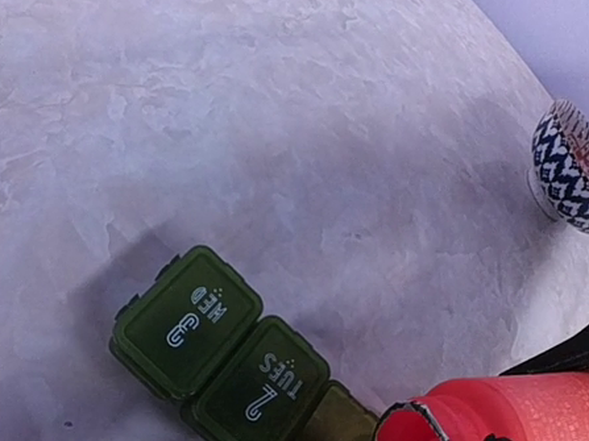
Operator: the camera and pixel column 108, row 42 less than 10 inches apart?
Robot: yes
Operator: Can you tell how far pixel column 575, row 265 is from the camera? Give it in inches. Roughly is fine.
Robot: Around 13 inches.
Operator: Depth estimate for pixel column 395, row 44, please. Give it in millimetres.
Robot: 326 millimetres or so.
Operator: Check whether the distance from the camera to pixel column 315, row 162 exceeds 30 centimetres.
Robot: no
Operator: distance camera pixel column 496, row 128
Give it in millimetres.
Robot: Around 351 millimetres.
